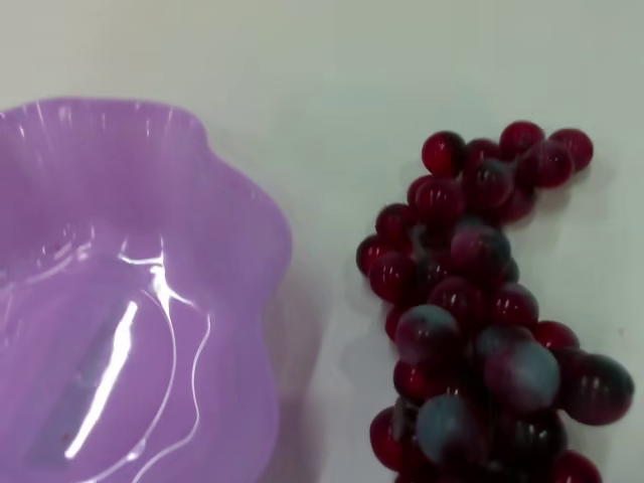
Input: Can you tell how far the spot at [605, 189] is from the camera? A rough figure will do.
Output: about 251 millimeters
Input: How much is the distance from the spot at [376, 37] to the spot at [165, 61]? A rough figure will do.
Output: about 121 millimeters
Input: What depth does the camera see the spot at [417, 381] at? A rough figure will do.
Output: about 191 millimeters
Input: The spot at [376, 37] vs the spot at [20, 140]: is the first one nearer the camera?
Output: no
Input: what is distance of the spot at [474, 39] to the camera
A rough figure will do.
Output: about 307 millimeters
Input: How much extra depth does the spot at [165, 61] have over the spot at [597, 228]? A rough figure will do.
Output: about 106 millimeters
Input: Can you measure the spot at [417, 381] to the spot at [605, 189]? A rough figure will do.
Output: about 123 millimeters
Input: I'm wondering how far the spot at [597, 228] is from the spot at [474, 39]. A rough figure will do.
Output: about 120 millimeters
